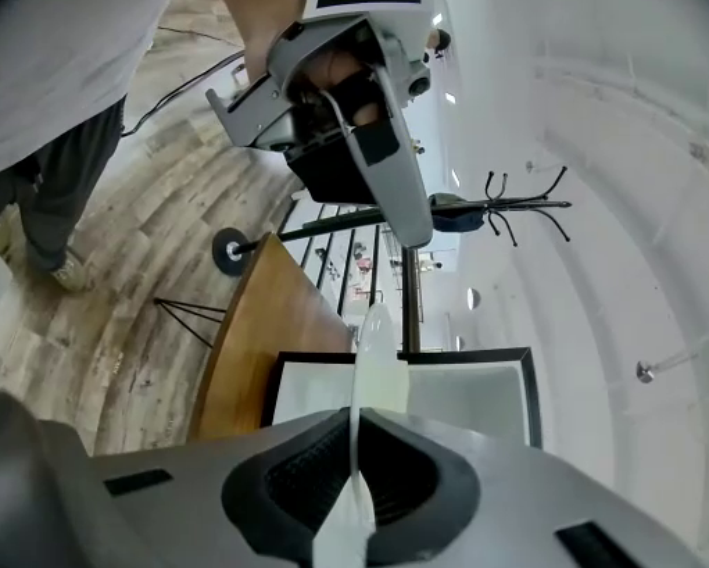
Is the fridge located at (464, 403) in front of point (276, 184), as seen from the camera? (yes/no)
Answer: Yes.
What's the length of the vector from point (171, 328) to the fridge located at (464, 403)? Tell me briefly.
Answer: They're about 128.0 centimeters apart.
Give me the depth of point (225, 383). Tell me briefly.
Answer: That's 33.6 centimeters.
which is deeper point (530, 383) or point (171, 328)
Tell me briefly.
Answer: It would be point (171, 328).
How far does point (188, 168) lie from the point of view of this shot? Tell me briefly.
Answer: Point (188, 168) sits about 101.6 centimeters away.
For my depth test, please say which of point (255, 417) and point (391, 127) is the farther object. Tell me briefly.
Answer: Point (255, 417) is more distant.
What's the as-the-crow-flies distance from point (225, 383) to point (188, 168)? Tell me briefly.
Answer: Approximately 137.2 centimeters.
